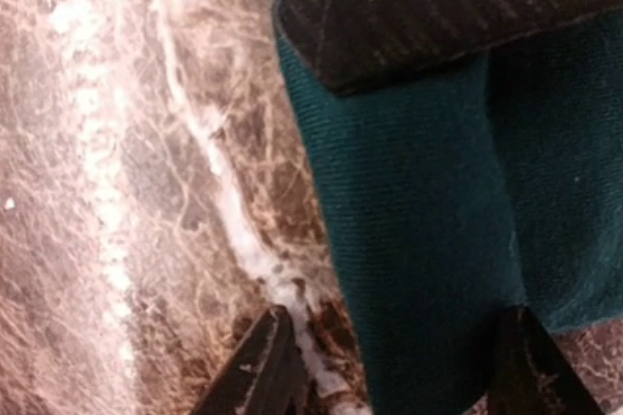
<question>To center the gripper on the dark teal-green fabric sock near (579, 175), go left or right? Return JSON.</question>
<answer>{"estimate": "right"}</answer>
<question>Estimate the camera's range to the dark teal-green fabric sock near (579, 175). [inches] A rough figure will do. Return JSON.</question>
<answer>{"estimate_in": 4}</answer>
